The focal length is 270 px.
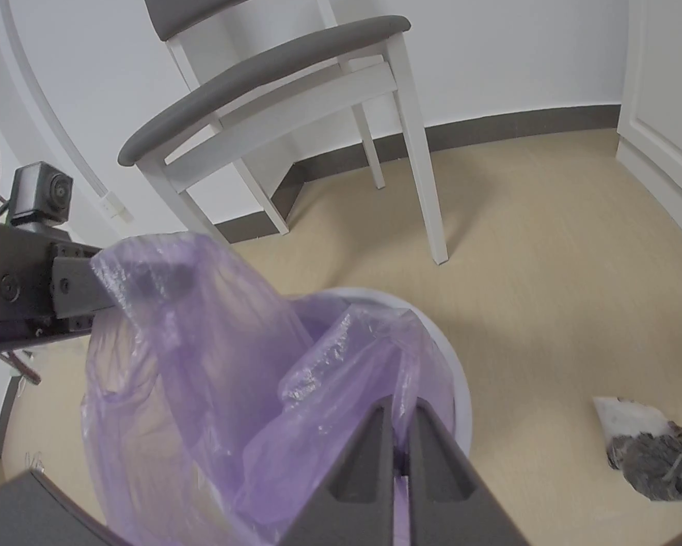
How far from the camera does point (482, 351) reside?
1.233 feet

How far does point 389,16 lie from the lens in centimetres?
22.3

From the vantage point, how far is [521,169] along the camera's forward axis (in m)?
0.60

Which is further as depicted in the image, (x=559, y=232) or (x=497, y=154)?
(x=497, y=154)

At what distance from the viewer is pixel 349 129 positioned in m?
0.82

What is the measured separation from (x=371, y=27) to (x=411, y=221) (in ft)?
1.51

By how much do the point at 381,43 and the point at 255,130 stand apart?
7.20 inches

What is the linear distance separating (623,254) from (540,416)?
1.189 ft

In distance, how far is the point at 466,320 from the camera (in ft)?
1.38

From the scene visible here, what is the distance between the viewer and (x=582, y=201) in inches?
17.57

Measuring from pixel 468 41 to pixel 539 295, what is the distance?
2.328ft

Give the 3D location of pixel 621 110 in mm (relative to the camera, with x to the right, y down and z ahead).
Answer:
(691, -422, 367)

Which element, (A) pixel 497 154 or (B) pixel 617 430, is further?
(A) pixel 497 154

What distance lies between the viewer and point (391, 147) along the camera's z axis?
83.5 cm

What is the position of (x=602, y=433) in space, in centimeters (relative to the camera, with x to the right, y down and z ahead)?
(33.8, 22.8, 21.8)

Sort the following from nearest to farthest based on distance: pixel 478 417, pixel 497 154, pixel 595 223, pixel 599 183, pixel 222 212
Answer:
1. pixel 478 417
2. pixel 595 223
3. pixel 599 183
4. pixel 497 154
5. pixel 222 212

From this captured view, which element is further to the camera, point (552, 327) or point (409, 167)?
point (409, 167)

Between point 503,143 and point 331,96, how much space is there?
2.319 ft

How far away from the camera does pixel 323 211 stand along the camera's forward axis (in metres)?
0.82

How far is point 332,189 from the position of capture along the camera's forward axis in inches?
34.97

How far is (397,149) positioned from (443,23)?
0.42 meters

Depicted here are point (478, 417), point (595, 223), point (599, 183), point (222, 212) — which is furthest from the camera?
point (222, 212)

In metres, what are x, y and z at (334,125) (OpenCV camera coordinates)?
(-0.035, -0.484, 0.818)
